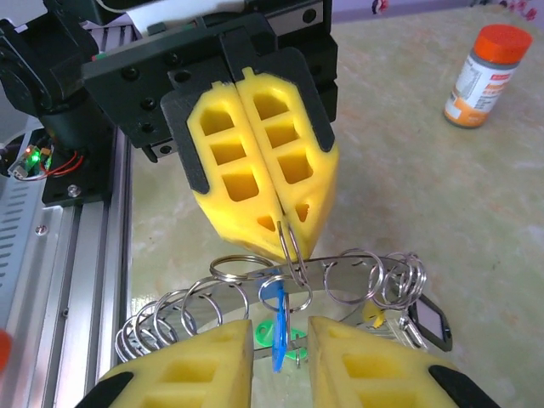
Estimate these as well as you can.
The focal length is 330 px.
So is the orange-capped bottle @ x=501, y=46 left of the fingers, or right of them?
right

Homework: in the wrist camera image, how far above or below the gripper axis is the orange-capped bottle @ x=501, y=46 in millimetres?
79 up

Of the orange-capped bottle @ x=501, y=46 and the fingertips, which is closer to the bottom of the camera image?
the fingertips

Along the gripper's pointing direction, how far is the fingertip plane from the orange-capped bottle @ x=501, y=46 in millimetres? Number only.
310

